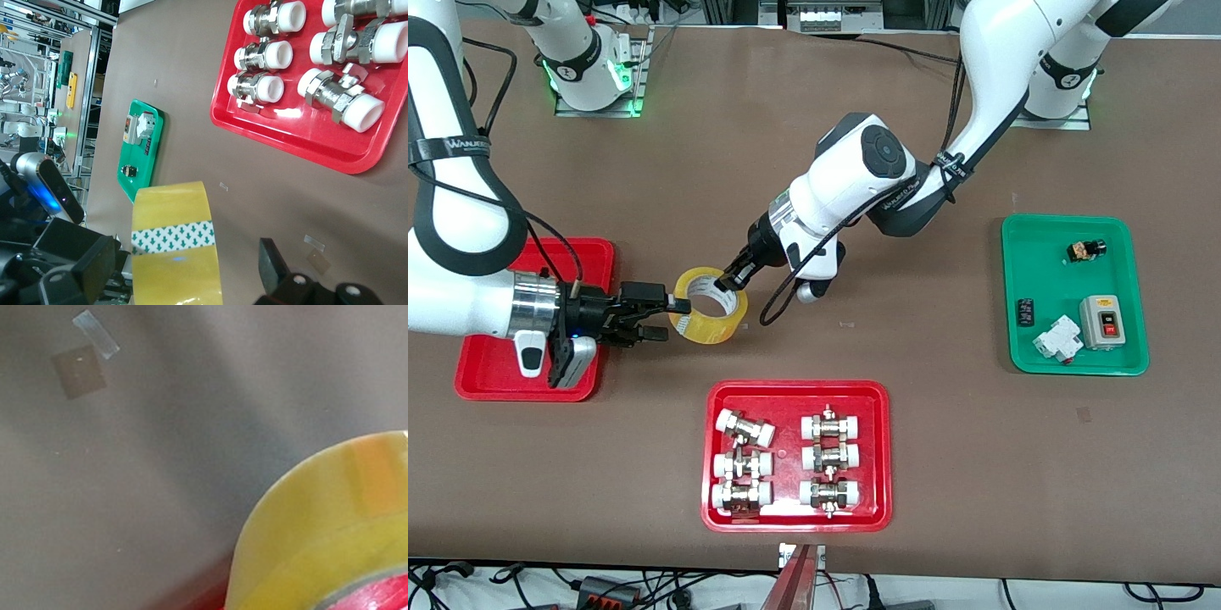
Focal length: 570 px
<question>Could you tell me how far apart the spot at 344,358 and the spot at 6,530 really are? A rough figure will do. Tell me briefly.</question>
<answer>Close to 261 mm.</answer>
<question>The spot at 345,509 is how far from the camera? A rough figure will do. Tell me briefly.</question>
<answer>Roughly 125 mm from the viewpoint.</answer>
<question>Looking at this photo, what's the depth of the spot at 294,406? A rough figure will do. Tell me briefly.</question>
<answer>About 418 mm from the camera.</answer>
<question>Determine whether the spot at 344,358 or the spot at 225,563 is closer to the camera. Answer in a sentence.</question>
<answer>The spot at 344,358 is nearer the lens.</answer>
<question>What's the z-distance of the spot at 378,451 from the camera? A rough figure will do. Tell me briefly.</question>
<answer>Depth: 144 mm.</answer>
<question>Need depth of the spot at 196,545 from the camera. A rough figure will do. Answer in a sentence.</question>
<answer>It's about 467 mm away.</answer>
